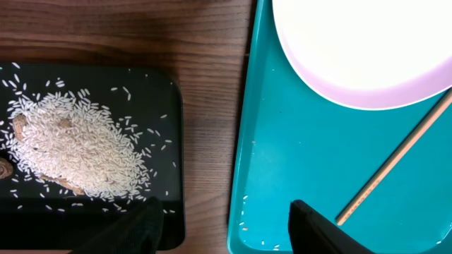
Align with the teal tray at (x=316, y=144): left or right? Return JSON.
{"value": "right"}
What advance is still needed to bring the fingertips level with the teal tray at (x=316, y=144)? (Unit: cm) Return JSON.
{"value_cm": 12.8}
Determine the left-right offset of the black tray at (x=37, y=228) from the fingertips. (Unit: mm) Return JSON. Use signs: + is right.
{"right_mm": -201}
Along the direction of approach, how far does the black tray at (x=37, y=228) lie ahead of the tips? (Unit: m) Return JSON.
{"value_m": 0.098}
